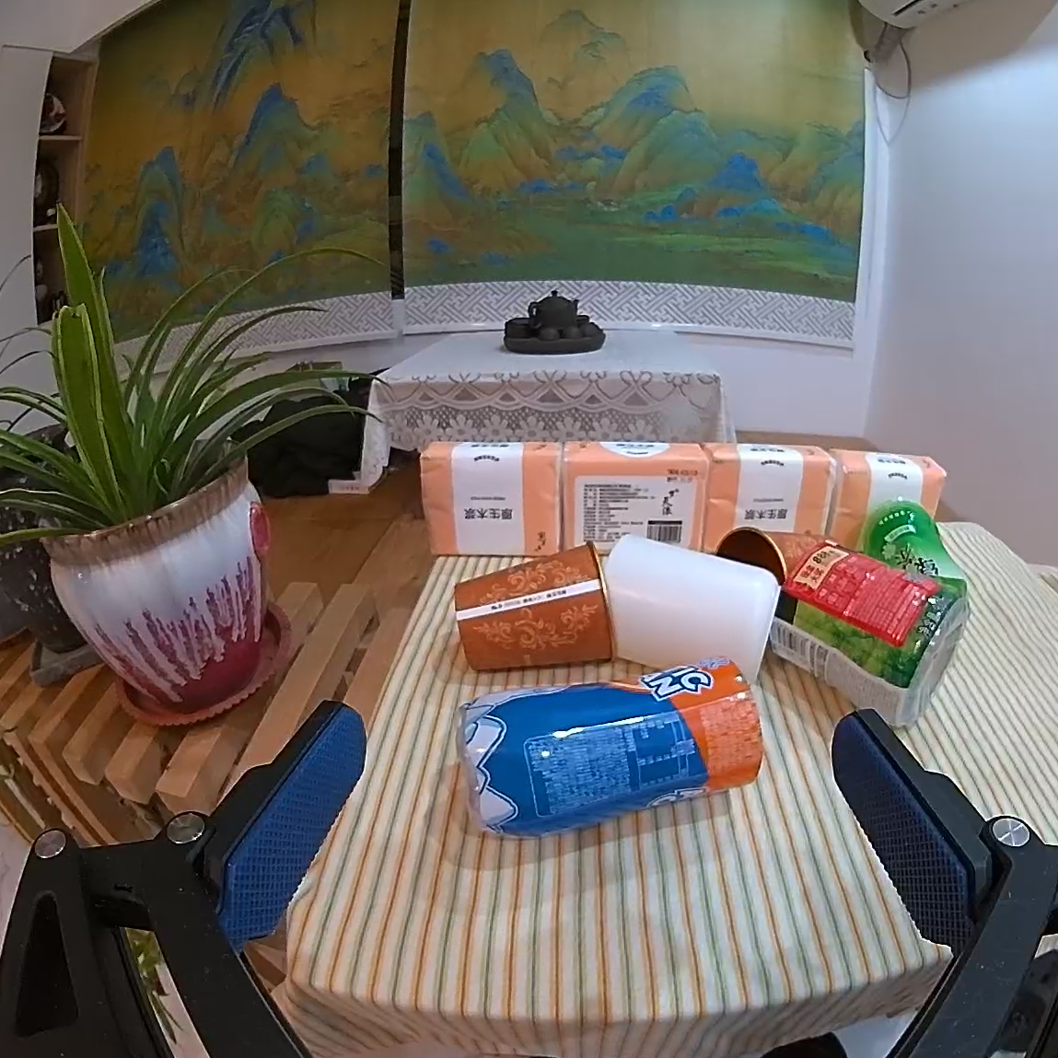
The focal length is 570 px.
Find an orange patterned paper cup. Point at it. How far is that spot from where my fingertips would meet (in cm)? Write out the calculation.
Where the fingertips would meet: pixel (599, 685), depth ≈ 13.1 cm
Orange patterned paper cup: pixel (529, 617), depth ≈ 31.2 cm
Ahead = object depth - fingertip depth = 31.2 - 13.1 = 18.1 cm
Right of the fingertips ≈ -3.9 cm
Down from the fingertips ≈ 1.0 cm
Straight-line distance = √(ahead² + right² + down²) = √(18.1² + (-3.9)² + 1.0²) = 18.5 cm
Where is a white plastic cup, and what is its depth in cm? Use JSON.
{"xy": [690, 603], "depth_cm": 30.5}
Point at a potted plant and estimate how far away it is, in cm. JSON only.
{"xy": [165, 594], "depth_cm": 24.3}
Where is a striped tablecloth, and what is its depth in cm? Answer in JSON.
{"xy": [616, 907], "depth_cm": 20.4}
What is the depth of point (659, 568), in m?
0.318
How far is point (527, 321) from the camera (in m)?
1.314
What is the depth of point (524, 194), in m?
1.520
